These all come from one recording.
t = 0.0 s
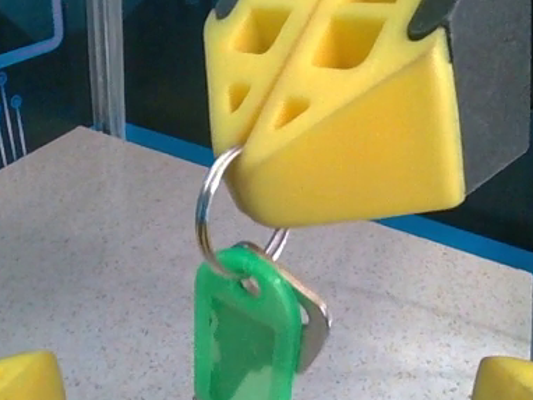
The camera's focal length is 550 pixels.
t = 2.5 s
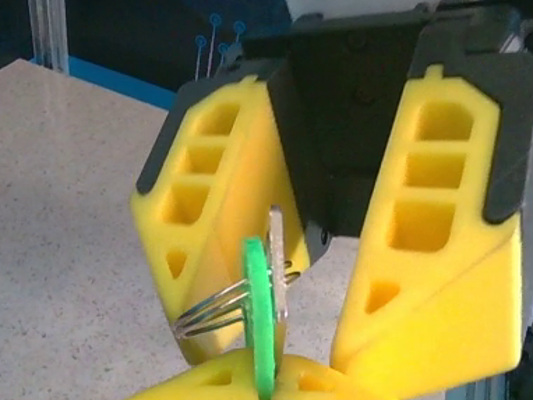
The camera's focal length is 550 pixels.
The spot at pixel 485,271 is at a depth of 85 millimeters.
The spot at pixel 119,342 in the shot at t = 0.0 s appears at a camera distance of 522 millimeters.
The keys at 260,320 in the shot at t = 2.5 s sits 72 millimeters from the camera.
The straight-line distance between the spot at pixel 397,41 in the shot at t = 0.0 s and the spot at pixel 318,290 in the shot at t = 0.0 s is 546 millimeters.
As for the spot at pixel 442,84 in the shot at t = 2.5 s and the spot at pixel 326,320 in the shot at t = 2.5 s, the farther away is the spot at pixel 326,320 in the shot at t = 2.5 s.
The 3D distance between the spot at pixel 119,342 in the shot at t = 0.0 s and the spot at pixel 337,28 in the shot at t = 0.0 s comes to 486 millimeters.
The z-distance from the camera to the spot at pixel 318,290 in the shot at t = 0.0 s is 612 millimeters.
